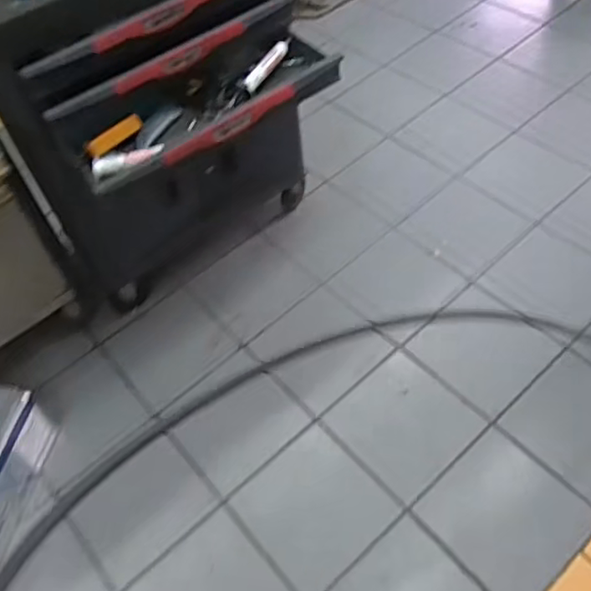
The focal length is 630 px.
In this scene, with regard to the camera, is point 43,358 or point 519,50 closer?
point 43,358

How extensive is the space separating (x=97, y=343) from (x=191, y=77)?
866 mm

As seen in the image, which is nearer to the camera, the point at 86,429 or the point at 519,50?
the point at 86,429

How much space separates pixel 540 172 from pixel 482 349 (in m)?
0.780

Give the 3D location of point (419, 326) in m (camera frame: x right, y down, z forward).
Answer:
(0.346, 0.085, 1.800)

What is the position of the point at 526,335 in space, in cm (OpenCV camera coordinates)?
(62.7, 10.7, 176.3)

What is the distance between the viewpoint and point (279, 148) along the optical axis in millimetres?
1799

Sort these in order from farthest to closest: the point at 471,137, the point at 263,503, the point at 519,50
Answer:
the point at 519,50 > the point at 471,137 > the point at 263,503

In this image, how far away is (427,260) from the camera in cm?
195.3

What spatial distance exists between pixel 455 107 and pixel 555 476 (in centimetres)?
139.1

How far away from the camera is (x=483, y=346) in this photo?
5.732ft

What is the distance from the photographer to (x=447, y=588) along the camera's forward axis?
1.422 meters

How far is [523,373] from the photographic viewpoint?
1.682 metres

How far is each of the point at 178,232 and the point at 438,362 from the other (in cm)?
81.2

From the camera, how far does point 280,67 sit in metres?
1.431

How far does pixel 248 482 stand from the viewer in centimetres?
158.8

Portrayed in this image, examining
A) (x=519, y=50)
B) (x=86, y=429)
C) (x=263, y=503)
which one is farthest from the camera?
(x=519, y=50)

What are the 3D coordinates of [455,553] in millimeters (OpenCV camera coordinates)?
(352, 571, 1457)

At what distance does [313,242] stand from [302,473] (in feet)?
2.436

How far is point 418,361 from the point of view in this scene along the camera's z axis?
172.8 centimetres

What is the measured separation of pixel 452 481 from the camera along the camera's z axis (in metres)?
1.536

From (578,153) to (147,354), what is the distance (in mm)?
1601

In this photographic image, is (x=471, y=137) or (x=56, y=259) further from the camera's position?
(x=471, y=137)
